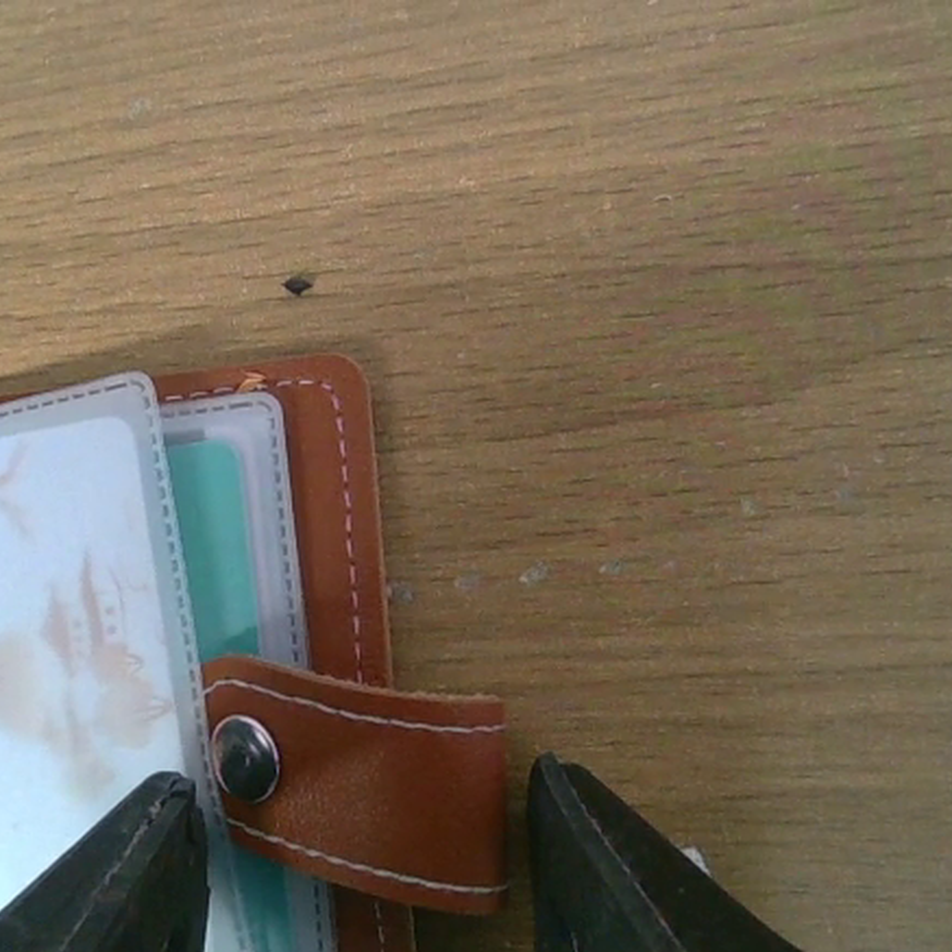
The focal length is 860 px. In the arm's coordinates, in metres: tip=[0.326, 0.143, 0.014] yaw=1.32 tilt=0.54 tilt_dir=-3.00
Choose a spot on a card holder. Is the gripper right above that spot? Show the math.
Card holder: pixel (384, 811)
Spot straight below the gripper: (369, 819)
Error right in the picture ≈ 0.003 m
Error up in the picture ≈ 0.003 m
Picture right, in the arm's axes = (cos(yaw), sin(yaw)) = (cos(1.32), sin(1.32)) = (0.248, 0.969)
Picture up, in the arm's axes = (-sin(yaw), cos(yaw)) = (-0.969, 0.248)
Move = error right * picture right + error up * picture up = 0.003 * (0.248, 0.969) + 0.003 * (-0.969, 0.248) = (-0.002, 0.004) m
Target = tip + move = (0.326, 0.143) + (-0.002, 0.004) = (0.324, 0.147) m
Length of the move = sqrt((-0.002)^2 + 0.004^2) = 0.004 m
Lined up (within 0.02 m)? 0.004 < 0.02, so yes
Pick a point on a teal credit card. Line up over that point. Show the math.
Teal credit card: pixel (210, 478)
Spot straight below the gripper: (369, 819)
Error right in the picture ≈ -0.018 m
Error up in the picture ≈ 0.039 m
Picture right, in the arm's axes = (cos(yaw), sin(yaw)) = (cos(1.32), sin(1.32)) = (0.248, 0.969)
Picture up, in the arm's axes = (-sin(yaw), cos(yaw)) = (-0.969, 0.248)
Move = error right * picture right + error up * picture up = -0.018 * (0.248, 0.969) + 0.039 * (-0.969, 0.248) = (-0.042, -0.008) m
Target = tip + move = (0.326, 0.143) + (-0.042, -0.008) = (0.284, 0.135) m
Length of the move = sqrt((-0.042)^2 + (-0.008)^2) = 0.043 m
Lined up before moving (within 0.02 m)? 0.043 >= 0.02, so no
